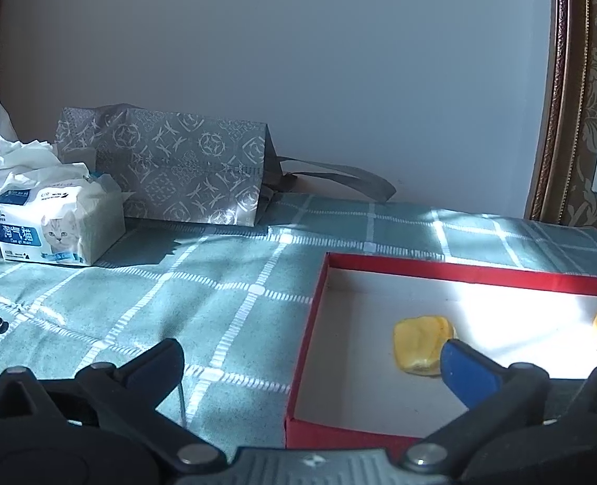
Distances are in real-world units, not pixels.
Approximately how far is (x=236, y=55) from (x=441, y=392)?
0.649 m

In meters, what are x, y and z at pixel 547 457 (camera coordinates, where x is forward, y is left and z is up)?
(0.049, -0.043, -0.037)

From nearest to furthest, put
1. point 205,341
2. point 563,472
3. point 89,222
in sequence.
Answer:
1. point 563,472
2. point 205,341
3. point 89,222

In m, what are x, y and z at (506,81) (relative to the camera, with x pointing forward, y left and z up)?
(0.581, -0.366, 0.288)

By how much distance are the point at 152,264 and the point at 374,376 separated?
9.35 inches

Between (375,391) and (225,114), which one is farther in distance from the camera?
(225,114)

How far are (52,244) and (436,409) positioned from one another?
14.32 inches

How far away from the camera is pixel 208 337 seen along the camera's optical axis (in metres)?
0.269

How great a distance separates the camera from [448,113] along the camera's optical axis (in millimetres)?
626

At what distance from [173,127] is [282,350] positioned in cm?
28.6

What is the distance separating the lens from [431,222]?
492mm

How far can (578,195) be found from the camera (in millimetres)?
560

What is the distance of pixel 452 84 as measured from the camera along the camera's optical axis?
60.6cm

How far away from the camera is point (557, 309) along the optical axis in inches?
11.52

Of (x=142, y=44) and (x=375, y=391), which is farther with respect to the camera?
(x=142, y=44)

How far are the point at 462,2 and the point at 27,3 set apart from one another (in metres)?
0.986

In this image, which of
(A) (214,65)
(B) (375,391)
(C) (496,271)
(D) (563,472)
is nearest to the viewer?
(D) (563,472)

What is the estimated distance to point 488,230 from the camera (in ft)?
1.579

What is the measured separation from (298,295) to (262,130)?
7.20 inches

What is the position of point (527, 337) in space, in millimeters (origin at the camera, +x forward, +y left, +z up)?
(266, -182, -76)

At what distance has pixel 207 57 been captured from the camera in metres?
0.665

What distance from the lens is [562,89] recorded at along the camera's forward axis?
0.490 metres
